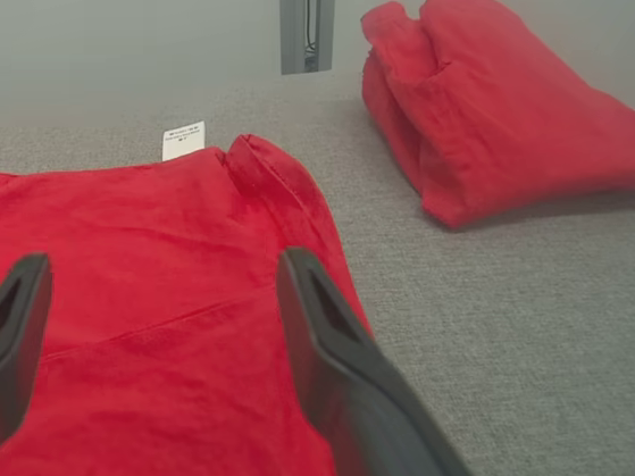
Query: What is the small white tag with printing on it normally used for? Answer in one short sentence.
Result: It is normally used to show printed information for people to read.
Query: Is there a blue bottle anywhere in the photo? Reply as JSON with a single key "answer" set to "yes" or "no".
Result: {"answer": "no"}
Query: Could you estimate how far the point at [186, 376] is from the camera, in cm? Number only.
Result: 20.7
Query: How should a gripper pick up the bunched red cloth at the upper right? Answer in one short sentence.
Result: Pinch a raised fold firmly and lift slowly so that the soft fabric doesn't slip or drag.
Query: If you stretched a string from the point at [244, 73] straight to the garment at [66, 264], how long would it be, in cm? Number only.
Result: 55.7
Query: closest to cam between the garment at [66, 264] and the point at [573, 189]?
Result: garment at [66, 264]
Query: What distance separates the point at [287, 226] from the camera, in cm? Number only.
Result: 27.7
